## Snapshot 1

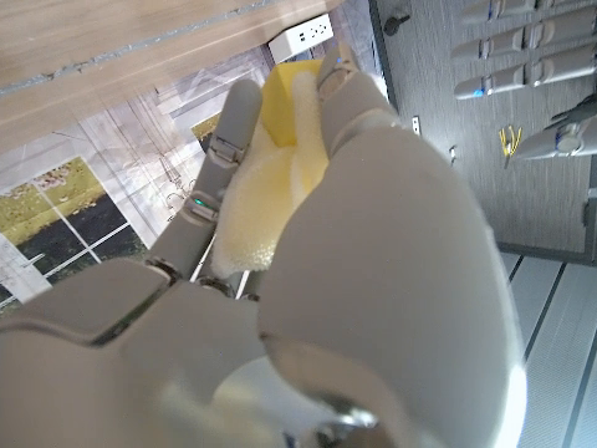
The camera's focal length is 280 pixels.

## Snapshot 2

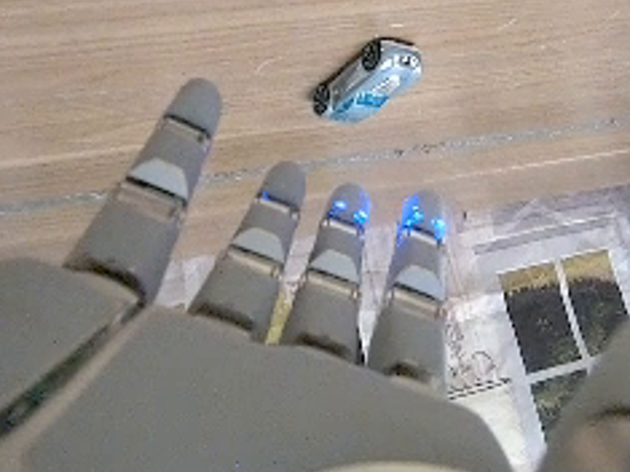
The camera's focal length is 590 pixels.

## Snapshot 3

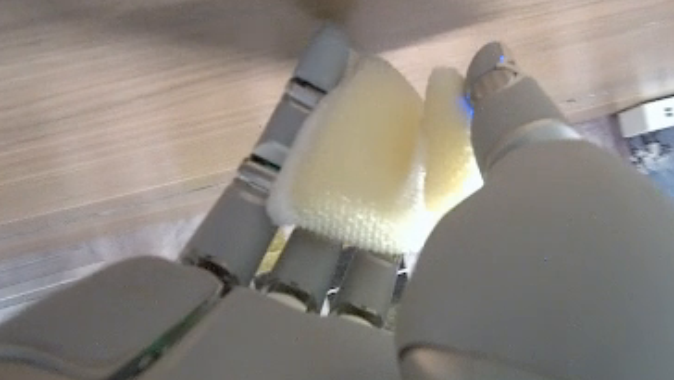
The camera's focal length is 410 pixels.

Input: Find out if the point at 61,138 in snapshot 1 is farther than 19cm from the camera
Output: yes
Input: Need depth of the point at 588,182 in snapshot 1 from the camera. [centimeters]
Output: Estimated at 156.1cm.
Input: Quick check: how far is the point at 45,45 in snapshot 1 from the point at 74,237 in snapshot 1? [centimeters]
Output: About 35.9cm.
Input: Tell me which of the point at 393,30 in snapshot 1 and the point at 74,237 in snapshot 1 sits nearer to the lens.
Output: It's the point at 74,237 in snapshot 1.
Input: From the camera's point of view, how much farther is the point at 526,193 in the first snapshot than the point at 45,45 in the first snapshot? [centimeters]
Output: Close to 156.8cm.
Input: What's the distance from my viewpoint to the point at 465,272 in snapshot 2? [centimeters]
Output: 73.5cm from the camera.
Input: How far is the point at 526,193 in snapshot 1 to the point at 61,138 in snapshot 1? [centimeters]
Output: It comes to 220.8cm.
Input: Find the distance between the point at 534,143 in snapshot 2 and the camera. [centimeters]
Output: Looks like 52.7cm.
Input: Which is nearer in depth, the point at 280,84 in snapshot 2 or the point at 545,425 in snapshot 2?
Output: The point at 280,84 in snapshot 2, it seems.
